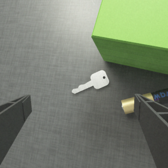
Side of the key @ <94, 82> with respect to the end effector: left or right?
From what I can see, right.

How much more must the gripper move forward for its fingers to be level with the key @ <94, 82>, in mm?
The key @ <94, 82>: 101 mm.

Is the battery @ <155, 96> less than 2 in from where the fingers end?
No.

